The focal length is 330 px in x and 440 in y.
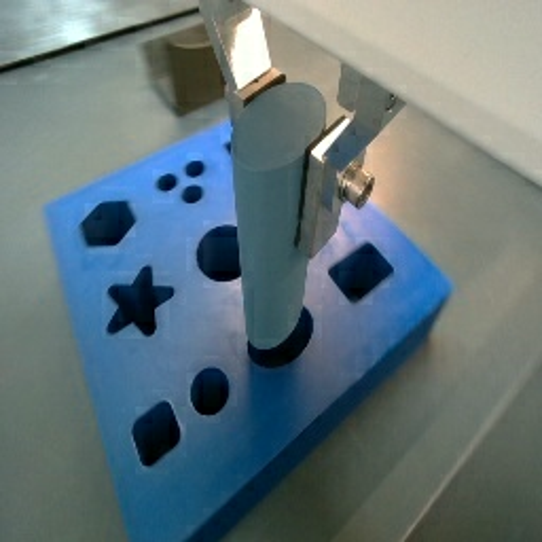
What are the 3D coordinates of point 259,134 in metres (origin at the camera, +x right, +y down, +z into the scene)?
(-0.002, -0.037, 0.116)

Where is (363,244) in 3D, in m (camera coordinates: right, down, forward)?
(0.074, -0.016, 0.250)

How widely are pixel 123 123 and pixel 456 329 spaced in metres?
0.411

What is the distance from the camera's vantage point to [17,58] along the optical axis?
0.497 meters

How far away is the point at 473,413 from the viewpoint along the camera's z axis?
0.777 ft

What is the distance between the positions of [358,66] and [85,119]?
0.447m

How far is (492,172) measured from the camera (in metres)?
0.376

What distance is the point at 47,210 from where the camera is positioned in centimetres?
26.6

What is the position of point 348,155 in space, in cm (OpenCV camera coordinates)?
(2.7, -2.8, 10.5)

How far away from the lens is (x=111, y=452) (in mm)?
174

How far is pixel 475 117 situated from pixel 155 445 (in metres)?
0.207

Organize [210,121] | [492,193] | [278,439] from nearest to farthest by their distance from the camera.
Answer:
[278,439]
[492,193]
[210,121]

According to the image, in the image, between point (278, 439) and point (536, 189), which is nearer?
point (278, 439)

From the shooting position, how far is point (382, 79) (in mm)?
72

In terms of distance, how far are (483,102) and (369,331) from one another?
162mm

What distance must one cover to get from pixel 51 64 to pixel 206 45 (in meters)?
0.273

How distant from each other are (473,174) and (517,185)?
4.7cm

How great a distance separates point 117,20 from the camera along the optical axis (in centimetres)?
55.0

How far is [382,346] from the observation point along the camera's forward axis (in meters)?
0.207

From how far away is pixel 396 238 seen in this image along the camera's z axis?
253 millimetres

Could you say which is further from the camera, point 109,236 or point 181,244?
point 109,236

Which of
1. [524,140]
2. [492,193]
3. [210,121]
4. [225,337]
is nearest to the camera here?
[524,140]

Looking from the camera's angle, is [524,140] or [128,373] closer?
[524,140]
